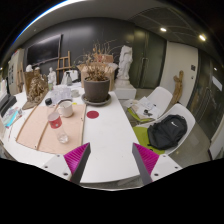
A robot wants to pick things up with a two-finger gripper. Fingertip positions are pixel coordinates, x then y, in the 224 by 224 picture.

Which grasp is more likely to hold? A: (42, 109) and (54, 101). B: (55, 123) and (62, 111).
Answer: A

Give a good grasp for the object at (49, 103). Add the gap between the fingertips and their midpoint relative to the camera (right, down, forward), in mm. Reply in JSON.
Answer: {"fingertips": [[45, 110], [54, 101]], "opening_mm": 74, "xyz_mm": [-253, -24, 288]}

